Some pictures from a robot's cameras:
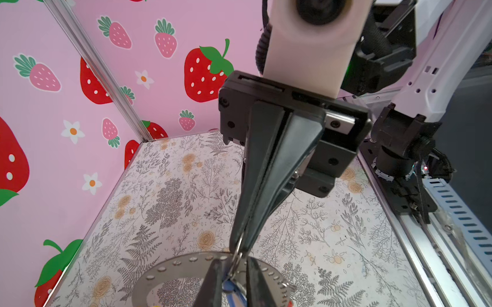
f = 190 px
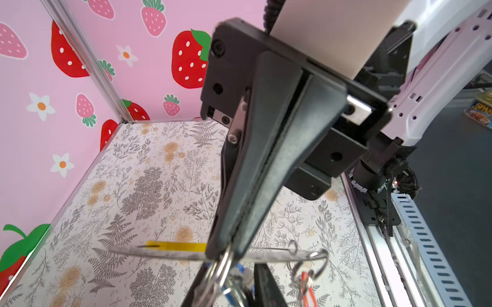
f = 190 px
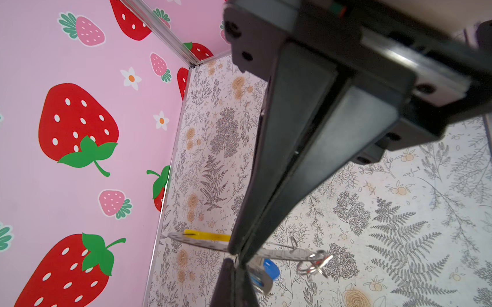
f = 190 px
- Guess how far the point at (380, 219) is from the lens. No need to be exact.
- Its depth is about 354 mm.
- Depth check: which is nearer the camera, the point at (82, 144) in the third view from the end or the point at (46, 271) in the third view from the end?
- The point at (46, 271) in the third view from the end, by the look of it.
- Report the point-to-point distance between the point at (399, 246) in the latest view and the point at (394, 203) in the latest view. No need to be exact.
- Around 66 mm.
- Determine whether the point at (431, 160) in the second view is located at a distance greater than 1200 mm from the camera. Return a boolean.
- False
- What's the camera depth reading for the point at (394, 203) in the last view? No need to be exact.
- The camera is 352 mm from the point at (394, 203) in the last view.
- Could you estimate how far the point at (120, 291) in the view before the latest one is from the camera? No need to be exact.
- Somewhere near 358 mm.
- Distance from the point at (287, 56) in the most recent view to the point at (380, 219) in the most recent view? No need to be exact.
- roughly 389 mm
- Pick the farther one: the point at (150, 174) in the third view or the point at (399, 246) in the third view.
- I think the point at (150, 174) in the third view.
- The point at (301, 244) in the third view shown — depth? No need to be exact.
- Depth: 400 mm.
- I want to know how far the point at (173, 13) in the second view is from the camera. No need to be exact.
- Somewhere near 514 mm.
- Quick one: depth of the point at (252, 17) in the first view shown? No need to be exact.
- The point at (252, 17) in the first view shown sits about 532 mm away.
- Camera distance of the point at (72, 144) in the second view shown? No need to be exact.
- The camera is 546 mm from the point at (72, 144) in the second view shown.
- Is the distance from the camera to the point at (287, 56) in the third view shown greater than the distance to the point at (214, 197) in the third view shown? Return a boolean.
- False
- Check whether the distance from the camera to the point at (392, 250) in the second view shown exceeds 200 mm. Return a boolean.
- True
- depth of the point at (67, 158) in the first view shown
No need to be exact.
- The point at (67, 158) in the first view shown sits about 501 mm away.
